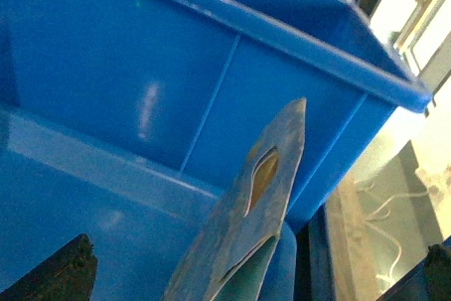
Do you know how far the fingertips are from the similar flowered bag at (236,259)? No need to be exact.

It's 3 centimeters.

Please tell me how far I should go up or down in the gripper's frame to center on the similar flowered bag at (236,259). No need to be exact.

It's 2 centimeters down in the gripper's frame.

